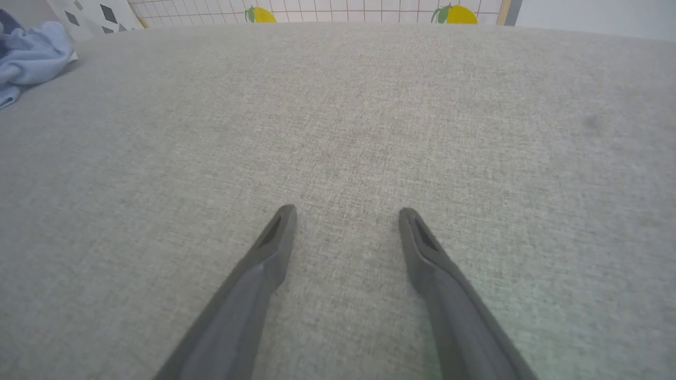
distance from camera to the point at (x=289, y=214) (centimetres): 10.1
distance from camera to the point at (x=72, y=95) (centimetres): 22.0
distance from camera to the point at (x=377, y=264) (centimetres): 9.6
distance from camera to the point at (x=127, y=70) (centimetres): 24.0
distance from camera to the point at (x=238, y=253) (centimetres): 10.5
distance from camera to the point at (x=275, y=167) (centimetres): 13.2
